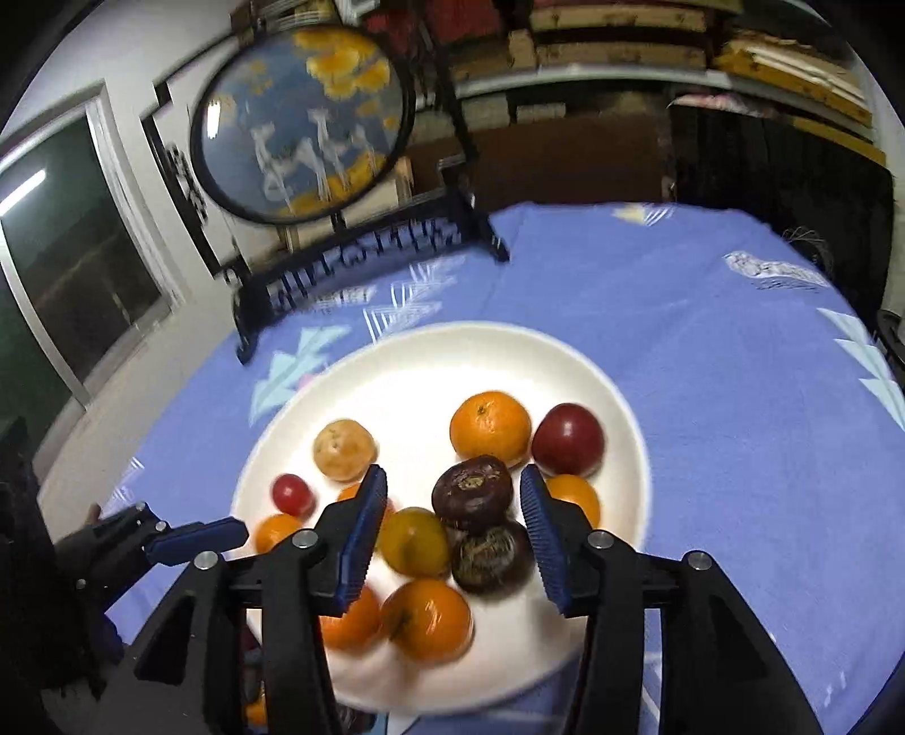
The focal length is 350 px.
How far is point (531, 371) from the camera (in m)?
0.235
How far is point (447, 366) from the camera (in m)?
0.268
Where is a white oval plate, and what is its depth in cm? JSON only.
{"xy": [403, 386], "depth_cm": 27.3}
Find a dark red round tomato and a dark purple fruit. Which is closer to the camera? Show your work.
Dark red round tomato: pixel (293, 498), depth: about 19.8 cm
Dark purple fruit: pixel (473, 496), depth: about 15.6 cm
Compare the depths: 15.6 < 19.8
Closer to the camera: dark purple fruit
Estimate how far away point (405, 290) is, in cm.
43.3
